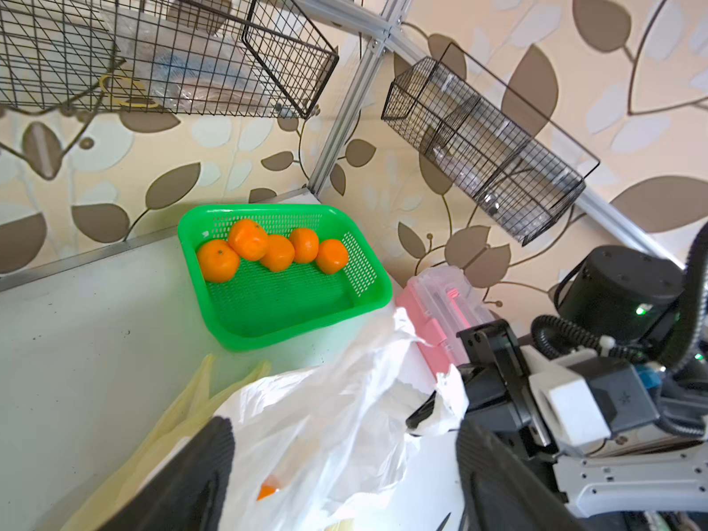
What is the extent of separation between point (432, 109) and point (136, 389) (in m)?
0.709

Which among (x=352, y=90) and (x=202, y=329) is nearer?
(x=202, y=329)

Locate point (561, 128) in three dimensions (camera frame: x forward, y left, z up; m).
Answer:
(0.561, -0.387, 0.240)

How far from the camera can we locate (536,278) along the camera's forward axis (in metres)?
0.682

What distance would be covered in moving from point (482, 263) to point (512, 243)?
0.264 feet

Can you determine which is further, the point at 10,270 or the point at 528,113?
the point at 528,113

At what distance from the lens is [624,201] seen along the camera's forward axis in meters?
0.548

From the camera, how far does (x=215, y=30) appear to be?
1.228 ft

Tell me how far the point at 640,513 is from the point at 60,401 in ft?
3.703

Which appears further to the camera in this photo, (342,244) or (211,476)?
(342,244)

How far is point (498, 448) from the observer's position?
7.9 centimetres

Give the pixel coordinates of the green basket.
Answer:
(290, 322)

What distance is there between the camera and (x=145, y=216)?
52.5 centimetres

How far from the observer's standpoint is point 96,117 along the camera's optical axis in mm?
367

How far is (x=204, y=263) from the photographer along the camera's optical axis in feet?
1.667

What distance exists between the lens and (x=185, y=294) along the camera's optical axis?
1.656ft

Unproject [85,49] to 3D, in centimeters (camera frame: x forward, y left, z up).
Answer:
(31.6, 29.6, 22.2)

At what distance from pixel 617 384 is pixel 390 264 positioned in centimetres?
72.3
